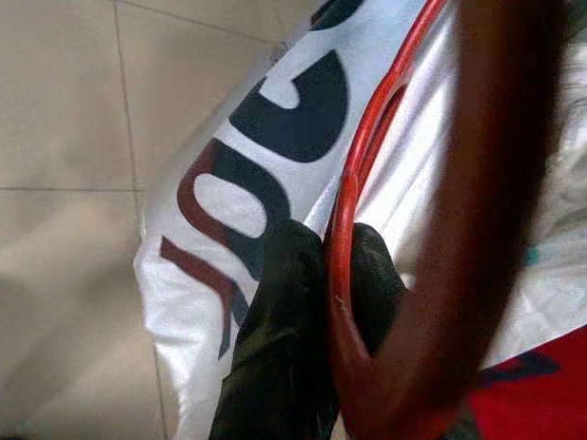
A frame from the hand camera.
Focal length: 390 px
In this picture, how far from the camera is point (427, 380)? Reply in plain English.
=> Point (427, 380) sits 0.066 metres from the camera.
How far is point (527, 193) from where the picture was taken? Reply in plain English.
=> From where the picture was taken, point (527, 193) is about 0.074 metres away.
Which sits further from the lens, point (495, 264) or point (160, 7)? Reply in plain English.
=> Between point (160, 7) and point (495, 264), the one lying at greater depth is point (160, 7).
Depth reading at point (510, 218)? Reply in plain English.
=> Point (510, 218) is at a depth of 0.072 metres.
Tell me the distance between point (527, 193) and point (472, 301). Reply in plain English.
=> A string stretched from point (527, 193) to point (472, 301) would measure 0.024 metres.
